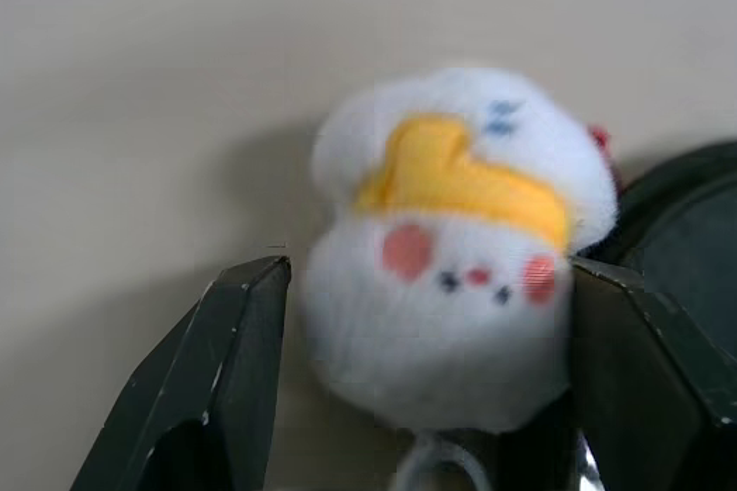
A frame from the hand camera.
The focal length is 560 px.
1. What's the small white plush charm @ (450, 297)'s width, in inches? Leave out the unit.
1.7
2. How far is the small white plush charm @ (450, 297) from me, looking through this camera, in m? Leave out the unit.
0.085
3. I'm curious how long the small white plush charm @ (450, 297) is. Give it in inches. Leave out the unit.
2.5
